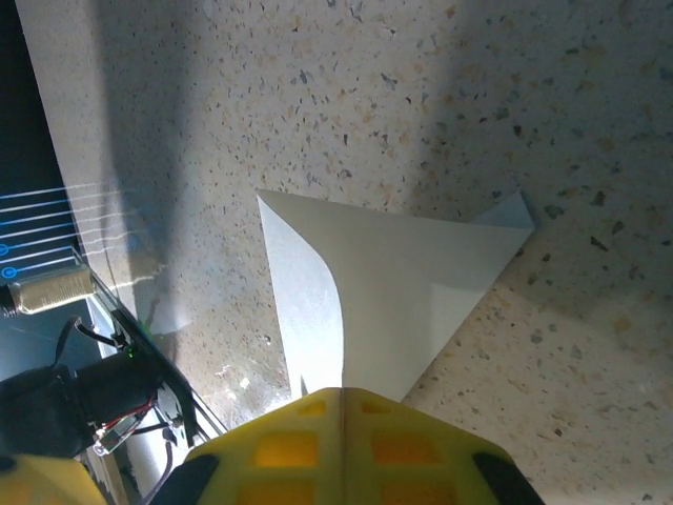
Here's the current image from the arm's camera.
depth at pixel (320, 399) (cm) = 8.4
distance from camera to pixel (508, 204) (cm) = 10.5
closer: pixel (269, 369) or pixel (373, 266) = pixel (373, 266)
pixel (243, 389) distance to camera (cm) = 27.2
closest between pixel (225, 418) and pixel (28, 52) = pixel (225, 418)
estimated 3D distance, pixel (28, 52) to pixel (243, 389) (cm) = 50.0
